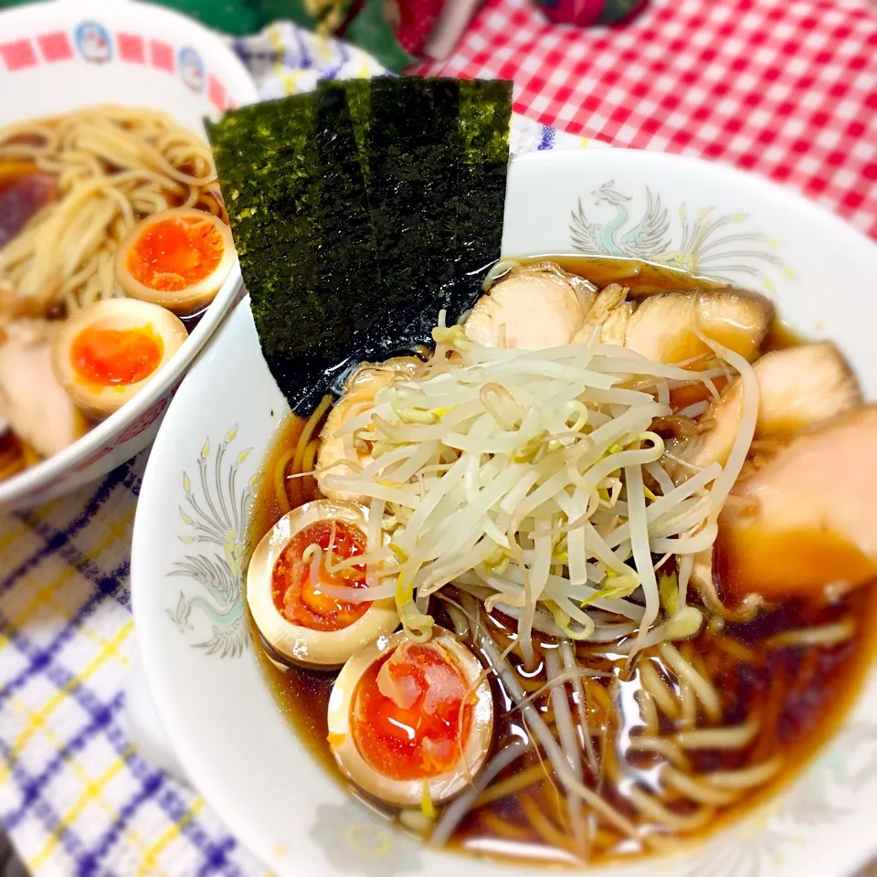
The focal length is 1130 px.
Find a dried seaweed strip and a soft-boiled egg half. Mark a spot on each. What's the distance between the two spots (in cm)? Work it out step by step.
Dried seaweed strip: pixel (300, 235), depth ≈ 34.4 cm
Soft-boiled egg half: pixel (411, 719), depth ≈ 30.4 cm
Offset in the image plane ≈ 14.2 cm
Depth offset = 34.4 - 30.4 = 4.0 cm
Distance = sqrt(offset in the image plane^2 + depth offset^2) = sqrt(14.2^2 + 4.0^2) = 14.8 cm
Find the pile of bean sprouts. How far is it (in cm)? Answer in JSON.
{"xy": [537, 490], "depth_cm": 30.5}
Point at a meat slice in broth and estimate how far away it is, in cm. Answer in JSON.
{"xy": [778, 400], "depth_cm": 33.7}
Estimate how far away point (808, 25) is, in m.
0.476
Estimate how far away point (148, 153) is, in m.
0.427
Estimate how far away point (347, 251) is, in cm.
35.5
